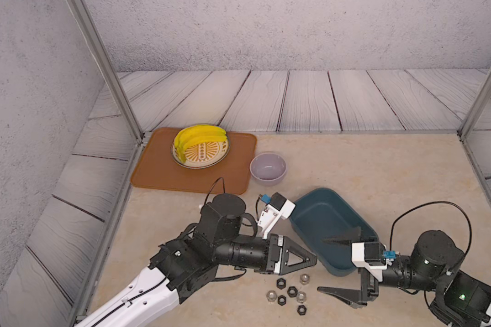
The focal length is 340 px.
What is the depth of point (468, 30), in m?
0.976
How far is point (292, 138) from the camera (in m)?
1.231
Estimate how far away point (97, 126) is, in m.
1.020
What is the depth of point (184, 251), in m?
0.543
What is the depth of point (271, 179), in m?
1.027
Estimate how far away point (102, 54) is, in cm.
100.4
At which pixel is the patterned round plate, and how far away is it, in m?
(205, 156), 1.159 m
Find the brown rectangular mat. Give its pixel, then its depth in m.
(156, 164), 1.138 m
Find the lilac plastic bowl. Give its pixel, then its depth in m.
(267, 168), 1.093 m
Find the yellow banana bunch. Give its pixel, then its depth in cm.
(189, 135), 115.1 cm
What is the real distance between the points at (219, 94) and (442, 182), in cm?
77.9
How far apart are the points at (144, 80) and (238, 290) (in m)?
0.710
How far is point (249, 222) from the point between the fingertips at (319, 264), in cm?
16.9
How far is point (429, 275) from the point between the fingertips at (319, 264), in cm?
18.5
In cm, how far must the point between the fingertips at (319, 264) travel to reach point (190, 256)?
23.2
